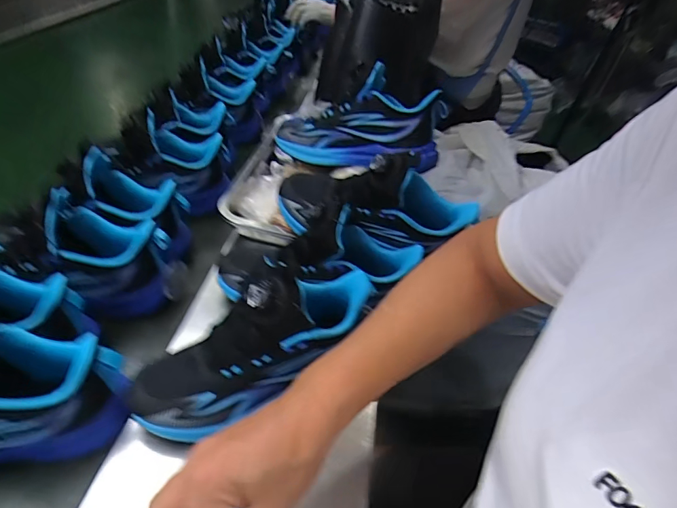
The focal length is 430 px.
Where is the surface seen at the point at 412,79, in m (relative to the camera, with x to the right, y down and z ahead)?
(0.190, -0.449, 1.099)

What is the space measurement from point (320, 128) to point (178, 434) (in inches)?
17.16

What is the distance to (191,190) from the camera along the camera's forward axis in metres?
0.641

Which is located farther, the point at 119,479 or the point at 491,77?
the point at 491,77

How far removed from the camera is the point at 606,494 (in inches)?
6.95

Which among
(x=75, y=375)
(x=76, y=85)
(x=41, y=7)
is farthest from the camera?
(x=41, y=7)

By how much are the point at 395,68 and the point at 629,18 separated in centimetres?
175.0

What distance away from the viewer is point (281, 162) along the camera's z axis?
76.2 cm

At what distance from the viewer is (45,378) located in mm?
405

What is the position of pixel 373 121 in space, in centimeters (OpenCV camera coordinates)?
(4.9, -18.3, 59.4)

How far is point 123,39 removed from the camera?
3.713 feet

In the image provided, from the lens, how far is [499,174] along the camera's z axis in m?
1.058

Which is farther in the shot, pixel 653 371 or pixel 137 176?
pixel 137 176

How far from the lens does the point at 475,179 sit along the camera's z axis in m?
1.008

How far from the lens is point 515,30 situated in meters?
1.340

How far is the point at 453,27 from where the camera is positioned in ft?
3.595

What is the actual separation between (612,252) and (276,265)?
27.6cm

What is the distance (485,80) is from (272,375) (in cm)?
126.8

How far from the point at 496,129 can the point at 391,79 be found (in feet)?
1.082

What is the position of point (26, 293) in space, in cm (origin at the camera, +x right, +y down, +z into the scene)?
(-31.8, 4.0, 43.5)

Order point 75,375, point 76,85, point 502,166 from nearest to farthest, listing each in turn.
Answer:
1. point 75,375
2. point 76,85
3. point 502,166

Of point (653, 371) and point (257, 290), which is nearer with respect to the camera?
point (653, 371)

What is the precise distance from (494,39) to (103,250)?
3.921 feet
